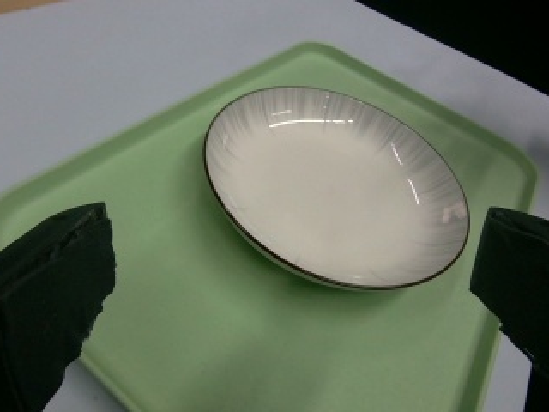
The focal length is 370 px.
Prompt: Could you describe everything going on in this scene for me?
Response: A shallow white dish with grey streaks around its inside and a thin dark rim sits on a light green tray. The tray rests on a pale surface, and two dark gripper fingers reach in from the left and right edges. Part of the background at the top right is black.

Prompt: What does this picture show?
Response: It shows a shallow white dish with a dark rim on a light green tray, seen between two dark gripper fingers.

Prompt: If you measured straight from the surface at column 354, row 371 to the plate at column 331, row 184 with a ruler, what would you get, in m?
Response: Roughly 0.130 m.

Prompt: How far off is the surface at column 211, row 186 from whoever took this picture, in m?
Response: Roughly 0.211 m.

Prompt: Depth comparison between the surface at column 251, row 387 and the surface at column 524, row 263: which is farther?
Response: The surface at column 251, row 387.

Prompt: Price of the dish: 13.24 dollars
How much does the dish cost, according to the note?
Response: The dish costs 13.24 dollars.

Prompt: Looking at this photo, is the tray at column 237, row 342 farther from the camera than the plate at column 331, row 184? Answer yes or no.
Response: No.

